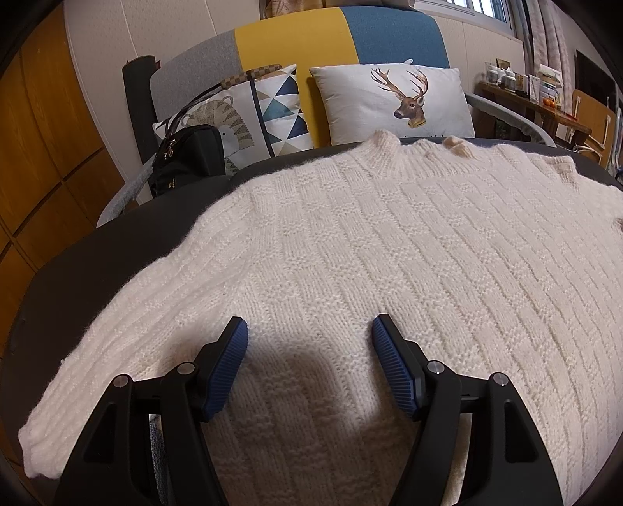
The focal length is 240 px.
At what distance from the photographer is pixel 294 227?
0.169m

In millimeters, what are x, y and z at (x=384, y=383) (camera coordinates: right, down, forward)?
(33, 53, 90)

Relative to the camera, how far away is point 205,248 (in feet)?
0.565

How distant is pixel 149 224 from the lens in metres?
0.273

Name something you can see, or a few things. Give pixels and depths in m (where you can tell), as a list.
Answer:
- wooden side table (525, 97)
- patterned pillow (272, 105): 0.551 m
- deer pillow (389, 101): 0.534 m
- black handbag (187, 155): 0.529 m
- cream knitted sweater (350, 241): 0.152 m
- round black table (78, 264)

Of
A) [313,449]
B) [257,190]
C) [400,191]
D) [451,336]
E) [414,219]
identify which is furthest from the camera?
[257,190]

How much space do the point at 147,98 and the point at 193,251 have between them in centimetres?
92.8

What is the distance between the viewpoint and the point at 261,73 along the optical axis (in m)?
0.534

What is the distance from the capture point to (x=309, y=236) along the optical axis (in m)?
0.161

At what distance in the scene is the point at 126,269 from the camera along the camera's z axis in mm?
221

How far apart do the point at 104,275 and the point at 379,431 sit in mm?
331

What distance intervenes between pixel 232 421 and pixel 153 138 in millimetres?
1008

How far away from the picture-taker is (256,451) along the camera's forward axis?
7.6 cm

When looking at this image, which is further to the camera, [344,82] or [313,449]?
[344,82]

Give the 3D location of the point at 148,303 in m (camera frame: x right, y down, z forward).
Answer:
(-0.116, 0.031, 0.144)

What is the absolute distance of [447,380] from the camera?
0.064 meters

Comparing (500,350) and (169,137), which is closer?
(500,350)

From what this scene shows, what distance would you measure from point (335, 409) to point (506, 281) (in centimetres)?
12.2
